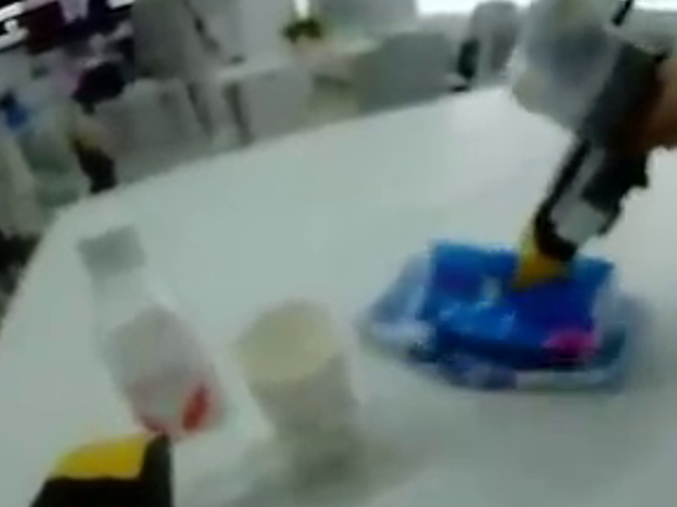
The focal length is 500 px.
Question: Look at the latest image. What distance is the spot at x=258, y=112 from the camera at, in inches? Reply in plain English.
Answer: Its depth is about 122 in.

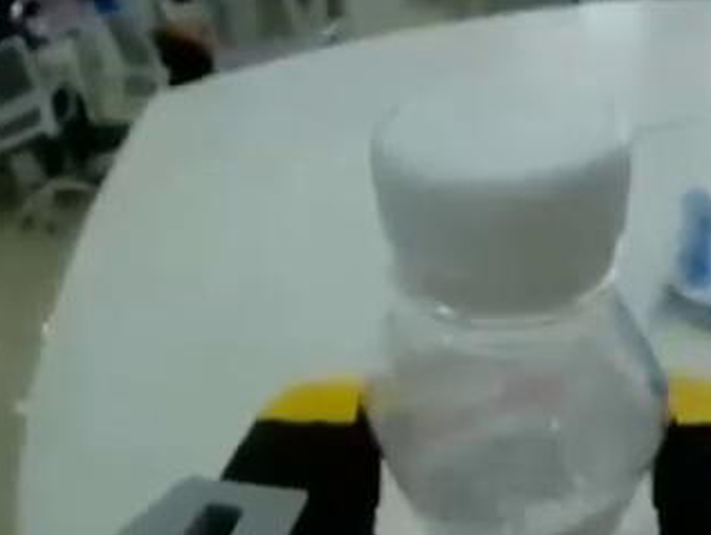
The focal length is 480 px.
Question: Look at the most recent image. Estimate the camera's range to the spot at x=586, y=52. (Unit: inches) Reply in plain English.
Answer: That's 23 in.

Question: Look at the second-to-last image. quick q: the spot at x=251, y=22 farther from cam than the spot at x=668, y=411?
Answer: Yes

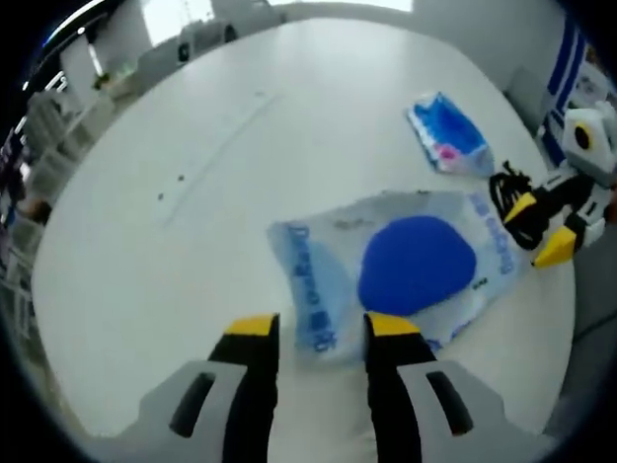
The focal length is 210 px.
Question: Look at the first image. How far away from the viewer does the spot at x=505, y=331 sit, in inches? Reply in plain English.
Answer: About 13 in.

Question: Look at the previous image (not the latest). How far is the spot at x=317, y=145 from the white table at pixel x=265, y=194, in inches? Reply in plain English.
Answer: Straight line: 4 in.

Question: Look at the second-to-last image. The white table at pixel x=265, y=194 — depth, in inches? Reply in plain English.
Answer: Depth: 17 in.

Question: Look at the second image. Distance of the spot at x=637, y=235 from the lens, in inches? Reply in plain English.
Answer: Around 11 in.

